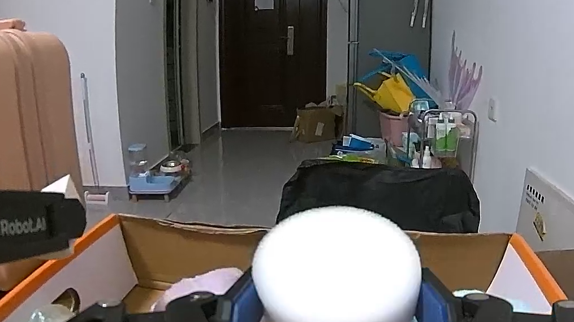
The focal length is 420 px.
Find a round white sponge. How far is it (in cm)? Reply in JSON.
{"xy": [335, 289], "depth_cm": 11.8}
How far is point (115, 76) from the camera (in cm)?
229.4
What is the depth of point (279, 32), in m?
4.367
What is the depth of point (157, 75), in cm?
295.8
